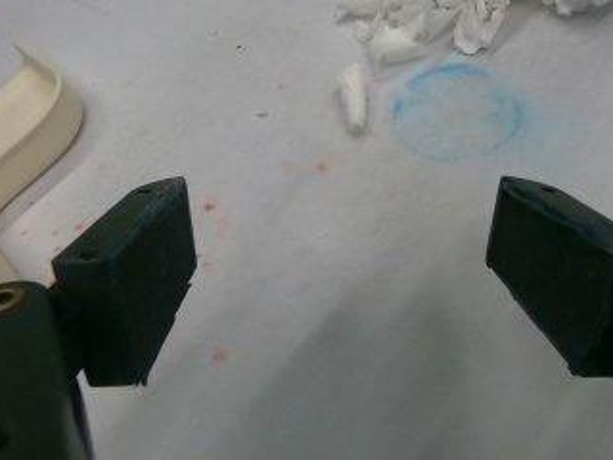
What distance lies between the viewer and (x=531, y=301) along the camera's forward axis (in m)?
0.086

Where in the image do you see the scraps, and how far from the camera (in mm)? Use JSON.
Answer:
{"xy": [412, 25], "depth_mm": 181}

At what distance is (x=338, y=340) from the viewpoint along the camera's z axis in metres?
0.120

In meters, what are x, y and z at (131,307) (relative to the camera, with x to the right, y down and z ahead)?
(-0.032, 0.014, 0.076)

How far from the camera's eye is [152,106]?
8.05 inches

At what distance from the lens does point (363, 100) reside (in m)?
0.161

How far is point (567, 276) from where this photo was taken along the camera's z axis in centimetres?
7.5

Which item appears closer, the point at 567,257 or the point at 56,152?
the point at 567,257

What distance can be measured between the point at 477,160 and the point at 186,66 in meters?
0.154

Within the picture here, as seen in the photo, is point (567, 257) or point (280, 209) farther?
point (280, 209)

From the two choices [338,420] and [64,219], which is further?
[64,219]

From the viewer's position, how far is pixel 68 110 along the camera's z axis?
200 millimetres

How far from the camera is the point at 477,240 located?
124mm

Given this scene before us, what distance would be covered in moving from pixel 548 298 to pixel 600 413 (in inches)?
1.51

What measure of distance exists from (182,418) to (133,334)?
57 millimetres

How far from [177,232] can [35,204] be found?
13.2 cm

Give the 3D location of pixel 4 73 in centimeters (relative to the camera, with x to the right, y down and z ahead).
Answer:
(-19.0, -9.9, 26.7)

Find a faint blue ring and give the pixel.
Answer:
(458, 114)

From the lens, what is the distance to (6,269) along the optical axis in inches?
6.50
